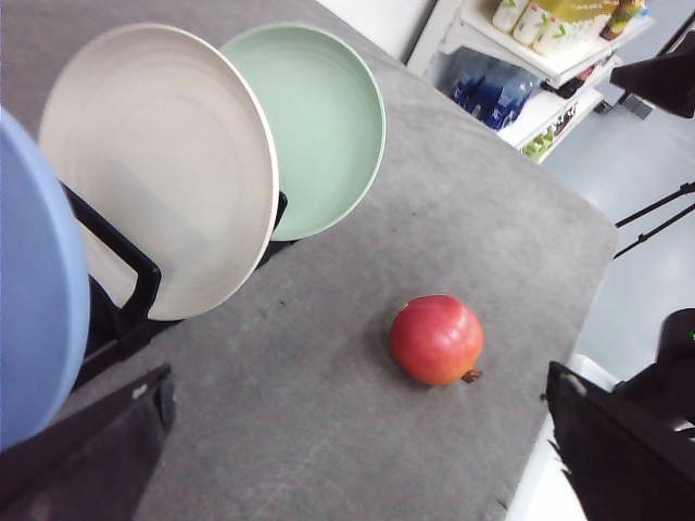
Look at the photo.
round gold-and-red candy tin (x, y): not in this picture
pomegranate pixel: (x=437, y=340)
